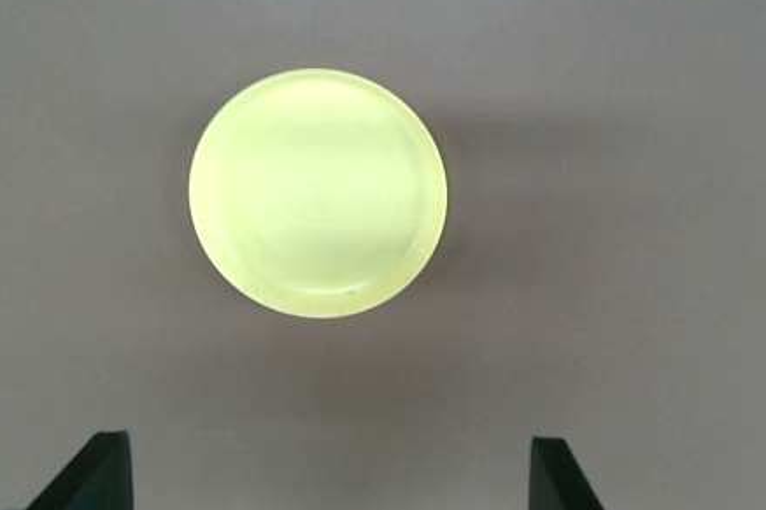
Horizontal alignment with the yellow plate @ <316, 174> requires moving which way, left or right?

It's left for the yellow plate @ <316, 174>.

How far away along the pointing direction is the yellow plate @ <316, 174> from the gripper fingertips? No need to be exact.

Around 34 cm forward.

